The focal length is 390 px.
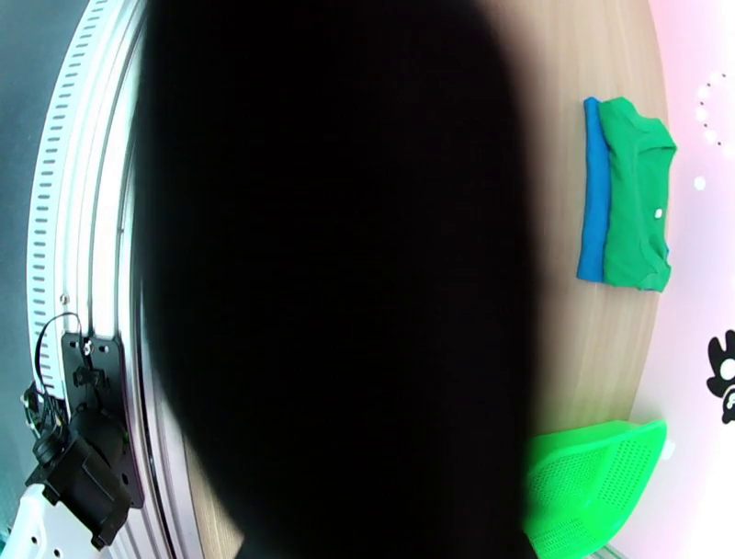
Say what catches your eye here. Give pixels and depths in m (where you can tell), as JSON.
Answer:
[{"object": "basket", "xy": [587, 487], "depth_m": 0.551}, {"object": "black cloth", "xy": [331, 276]}]

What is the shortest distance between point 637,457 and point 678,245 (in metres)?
0.37

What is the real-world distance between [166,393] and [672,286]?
2.398ft

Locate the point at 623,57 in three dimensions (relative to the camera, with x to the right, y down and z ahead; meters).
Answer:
(0.395, -0.372, 0.431)

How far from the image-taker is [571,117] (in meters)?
0.41

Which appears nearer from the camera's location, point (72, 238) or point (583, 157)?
point (72, 238)

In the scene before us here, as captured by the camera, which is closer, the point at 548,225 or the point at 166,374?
the point at 166,374

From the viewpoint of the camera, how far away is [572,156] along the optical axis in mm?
415

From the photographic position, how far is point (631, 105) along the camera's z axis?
14.46 inches

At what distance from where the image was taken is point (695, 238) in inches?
18.28

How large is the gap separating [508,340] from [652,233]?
25.9 cm

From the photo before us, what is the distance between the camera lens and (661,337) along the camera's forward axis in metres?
0.52

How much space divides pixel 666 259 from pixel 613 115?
23.2 cm

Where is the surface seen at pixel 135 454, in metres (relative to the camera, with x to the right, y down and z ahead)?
(-0.248, 0.169, 0.304)

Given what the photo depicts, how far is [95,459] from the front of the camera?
239 millimetres

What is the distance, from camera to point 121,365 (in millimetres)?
289

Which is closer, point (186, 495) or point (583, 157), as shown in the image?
point (186, 495)

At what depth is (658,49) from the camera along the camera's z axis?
46.5 cm
